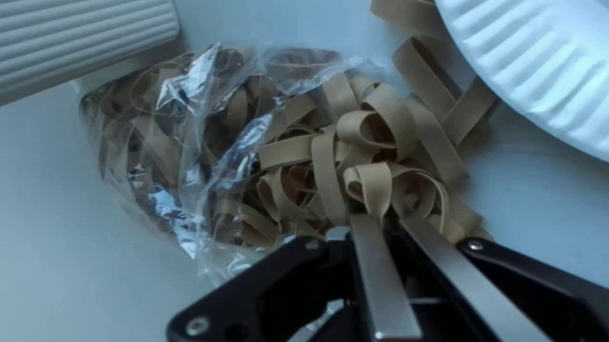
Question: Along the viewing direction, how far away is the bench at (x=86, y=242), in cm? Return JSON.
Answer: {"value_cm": 55.2}

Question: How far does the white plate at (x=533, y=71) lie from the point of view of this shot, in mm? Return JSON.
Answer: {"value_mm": 139}

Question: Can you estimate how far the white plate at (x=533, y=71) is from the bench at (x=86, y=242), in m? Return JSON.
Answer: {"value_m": 0.620}

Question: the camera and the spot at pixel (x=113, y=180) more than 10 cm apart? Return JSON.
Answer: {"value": true}

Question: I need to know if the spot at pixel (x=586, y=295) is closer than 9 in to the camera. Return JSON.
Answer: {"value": true}

